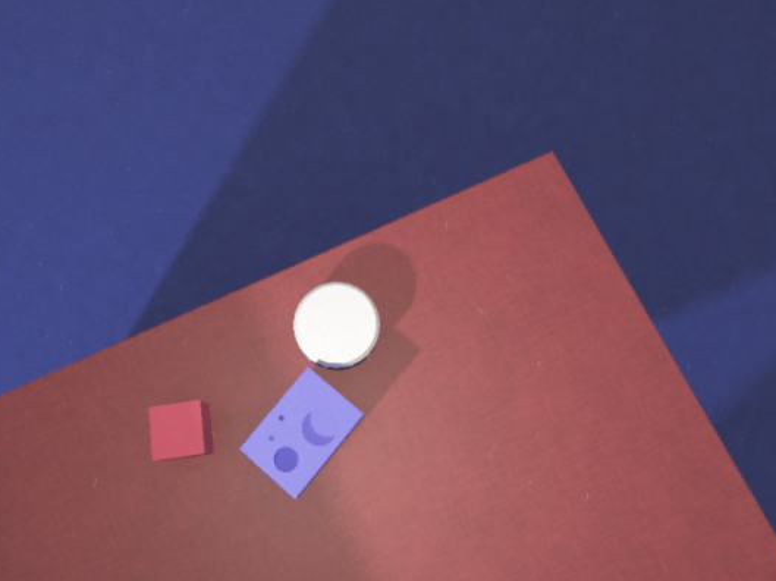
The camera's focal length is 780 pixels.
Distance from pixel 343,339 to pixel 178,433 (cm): 18
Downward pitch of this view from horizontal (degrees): 78
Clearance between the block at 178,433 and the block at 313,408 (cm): 3
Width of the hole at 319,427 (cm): 3
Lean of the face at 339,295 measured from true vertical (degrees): 90
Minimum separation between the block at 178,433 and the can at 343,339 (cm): 11
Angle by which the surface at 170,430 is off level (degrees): 0
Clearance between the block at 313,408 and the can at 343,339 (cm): 1
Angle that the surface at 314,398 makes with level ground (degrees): 0
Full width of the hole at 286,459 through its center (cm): 2
